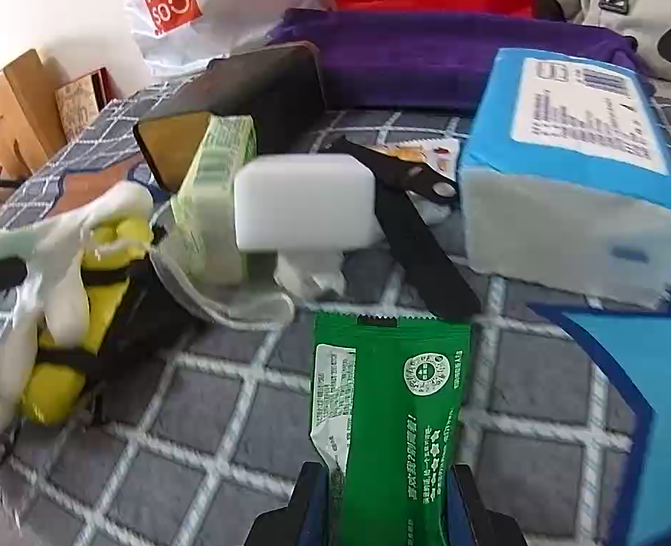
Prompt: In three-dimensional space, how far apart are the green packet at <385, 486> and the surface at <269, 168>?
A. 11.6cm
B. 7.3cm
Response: A.

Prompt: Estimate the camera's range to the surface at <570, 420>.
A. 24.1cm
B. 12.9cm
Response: B.

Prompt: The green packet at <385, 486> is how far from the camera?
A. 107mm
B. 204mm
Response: A.

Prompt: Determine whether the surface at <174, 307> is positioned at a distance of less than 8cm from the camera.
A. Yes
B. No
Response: B.

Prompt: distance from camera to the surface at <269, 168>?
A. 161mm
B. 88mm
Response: A.

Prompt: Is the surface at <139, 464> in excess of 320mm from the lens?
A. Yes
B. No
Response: B.

